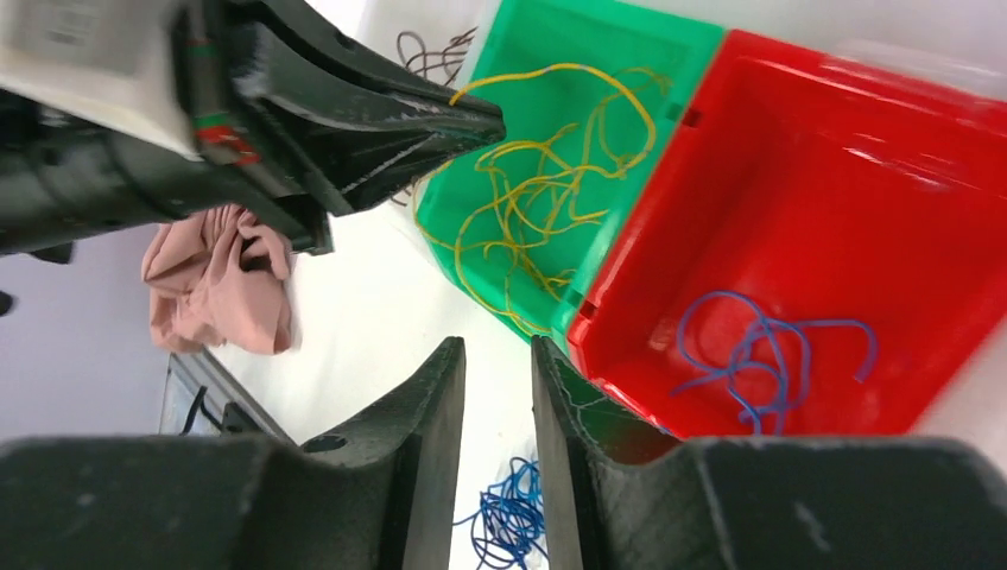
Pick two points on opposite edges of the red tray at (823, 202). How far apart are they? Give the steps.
True span ≈ 13.8 cm
Edge pixels: (657, 171), (978, 344)
Apparent span = √((978 − 657)² + (344 − 171)²) = 365 px
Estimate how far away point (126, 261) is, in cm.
68.4
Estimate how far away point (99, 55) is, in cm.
11.7
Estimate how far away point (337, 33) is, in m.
0.183
